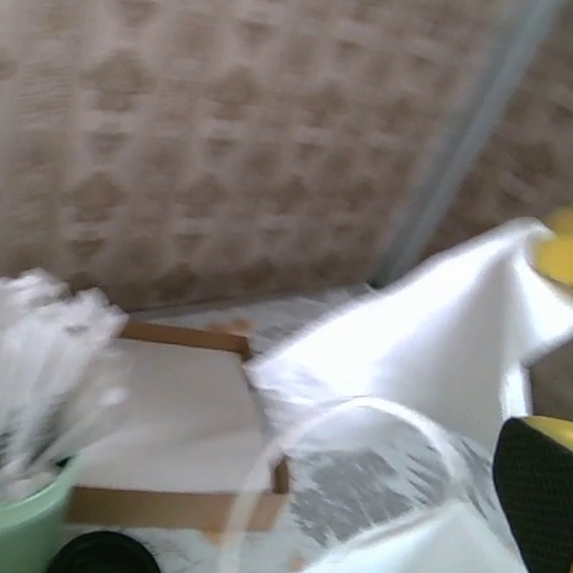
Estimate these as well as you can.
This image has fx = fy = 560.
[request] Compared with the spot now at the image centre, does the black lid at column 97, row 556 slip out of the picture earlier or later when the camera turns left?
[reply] Later.
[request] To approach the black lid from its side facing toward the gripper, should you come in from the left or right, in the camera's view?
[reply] Right.
